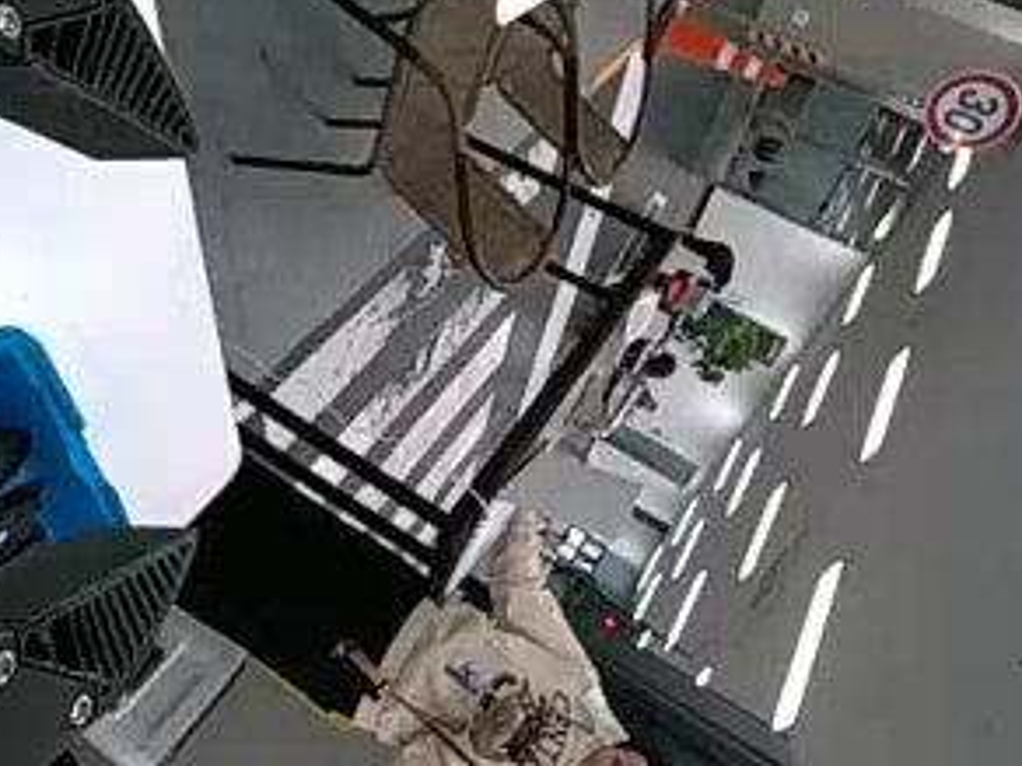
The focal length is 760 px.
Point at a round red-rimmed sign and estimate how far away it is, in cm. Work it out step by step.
Position in the image: (974, 106)
Opposite edges: (974, 71), (974, 148)
Size in the image = 148 − 71 = 77 px
True size ≈ 43.5 cm
Distance = focal length × true size ÷ size in the image = 760 × 43.5 ÷ 77 = 429.4 cm
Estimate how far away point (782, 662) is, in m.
5.366
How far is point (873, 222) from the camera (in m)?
9.374
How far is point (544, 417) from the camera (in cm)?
168.6
